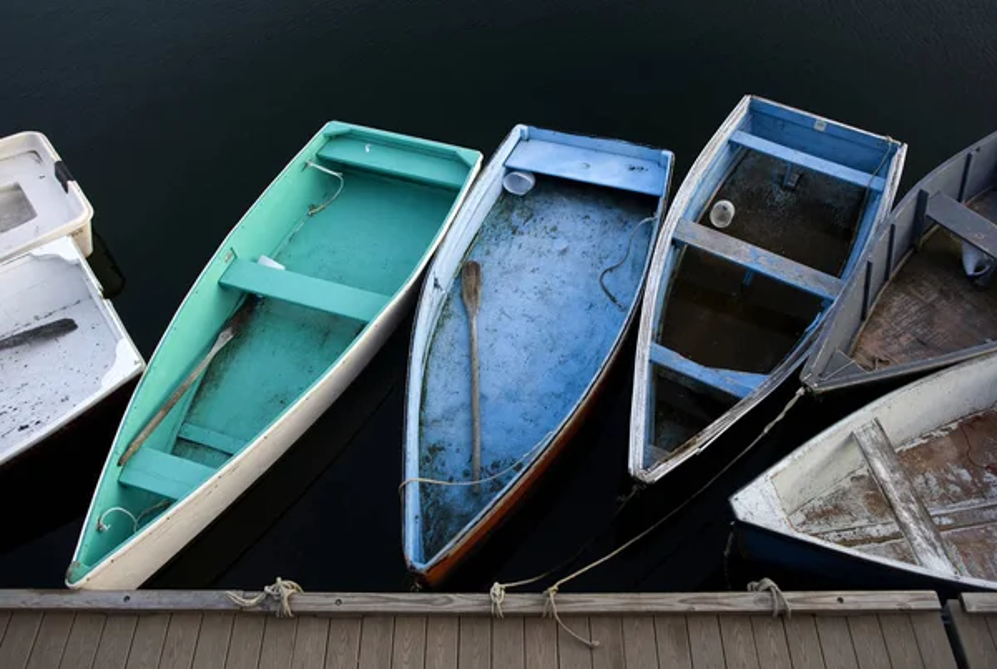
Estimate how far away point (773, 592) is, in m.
4.609
